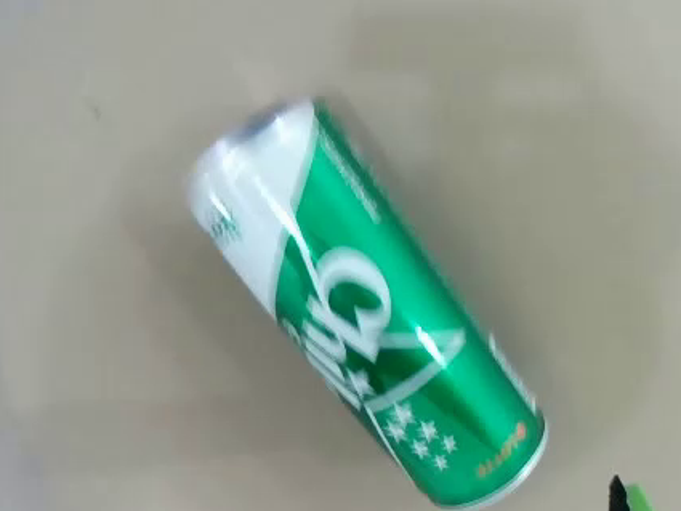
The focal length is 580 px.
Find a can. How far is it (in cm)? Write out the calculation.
Pixel: (366, 325)
Endpoints: (308, 356), (434, 264)
Apparent span = √((434 - 308)² + (356 - 264)²) = 156 px
Physical span ≈ 4.5 cm
Distance from the camera = focal length · physical span / apparent span = 580 · 4.5 / 156 = 16.7 cm
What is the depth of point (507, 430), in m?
0.177
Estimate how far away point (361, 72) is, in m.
0.184
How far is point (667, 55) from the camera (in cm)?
19.8
